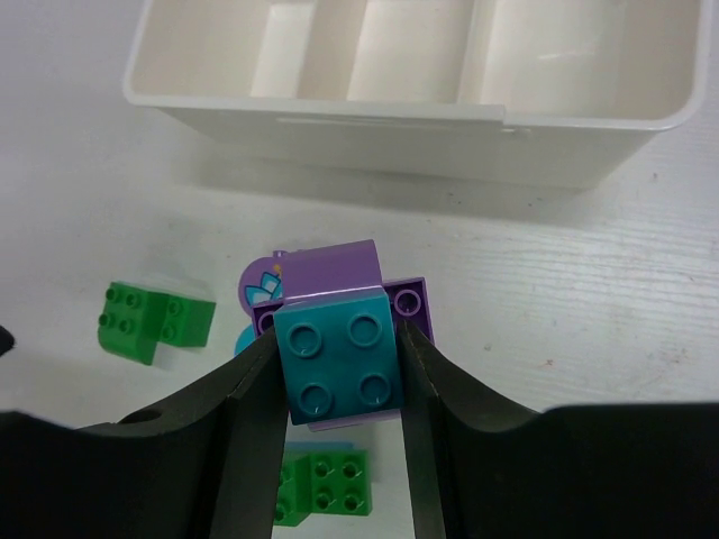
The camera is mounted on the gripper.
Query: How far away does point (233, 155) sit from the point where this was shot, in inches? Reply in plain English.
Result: The z-distance from the camera to point (233, 155) is 12.7 inches.
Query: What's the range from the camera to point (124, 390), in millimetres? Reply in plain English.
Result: Looking through the camera, point (124, 390) is about 319 millimetres away.
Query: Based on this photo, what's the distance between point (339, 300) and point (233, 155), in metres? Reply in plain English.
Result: Measured point to point, point (339, 300) and point (233, 155) are 0.238 metres apart.
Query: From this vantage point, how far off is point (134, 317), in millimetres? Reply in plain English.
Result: Seen from the camera, point (134, 317) lies at a depth of 268 millimetres.
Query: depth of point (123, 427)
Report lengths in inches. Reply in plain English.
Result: From the lens, point (123, 427) is about 2.6 inches away.
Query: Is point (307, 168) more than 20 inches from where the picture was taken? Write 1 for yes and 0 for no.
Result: 0
